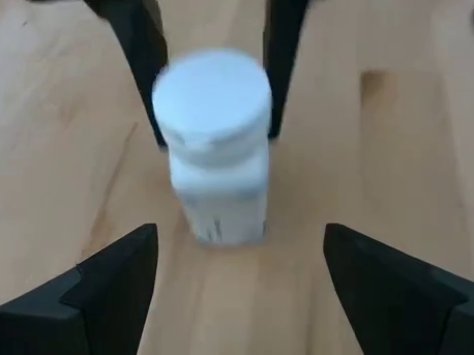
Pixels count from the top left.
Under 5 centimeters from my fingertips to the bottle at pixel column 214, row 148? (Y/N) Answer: Y.
